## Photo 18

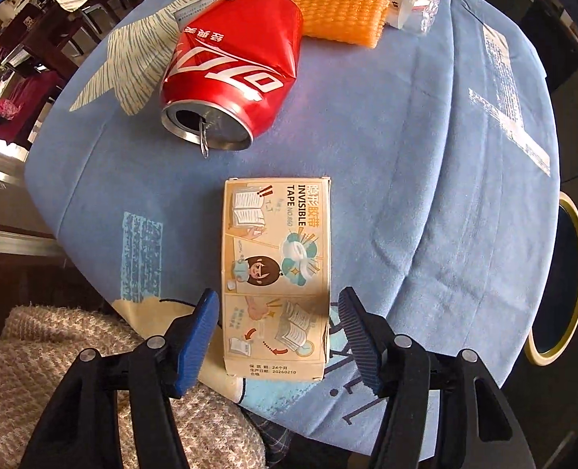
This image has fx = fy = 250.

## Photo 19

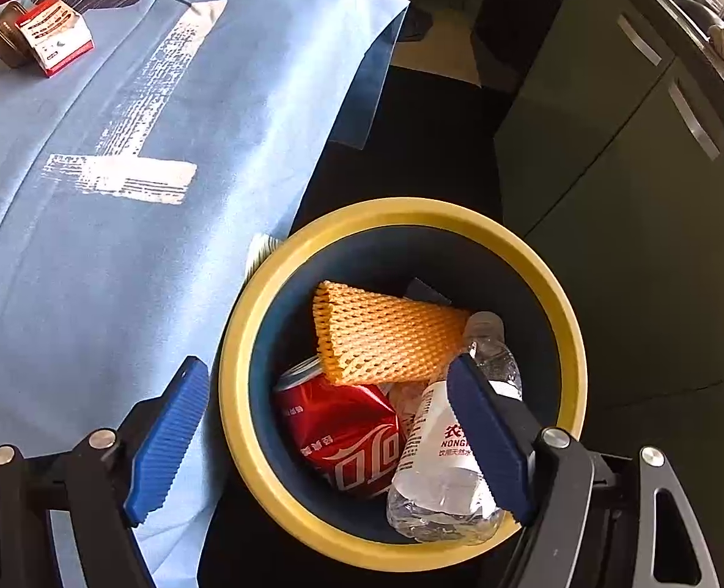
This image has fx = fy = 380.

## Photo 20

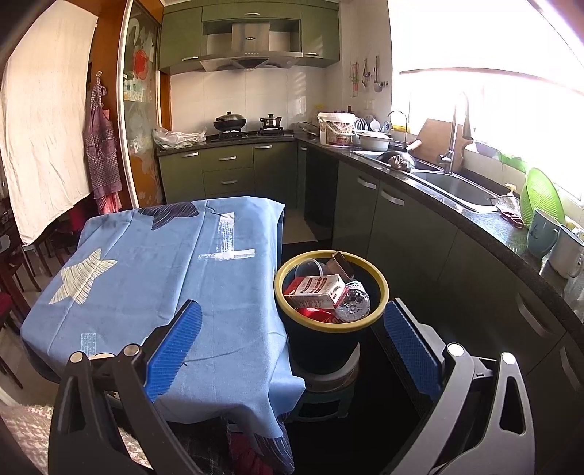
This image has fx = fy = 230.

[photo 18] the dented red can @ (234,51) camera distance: 10.5 cm.
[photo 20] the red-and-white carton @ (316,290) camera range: 39.7 cm.
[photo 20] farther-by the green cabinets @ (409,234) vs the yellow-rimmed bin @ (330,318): 28.7 cm.
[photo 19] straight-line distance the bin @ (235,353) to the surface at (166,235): 7.2 cm.
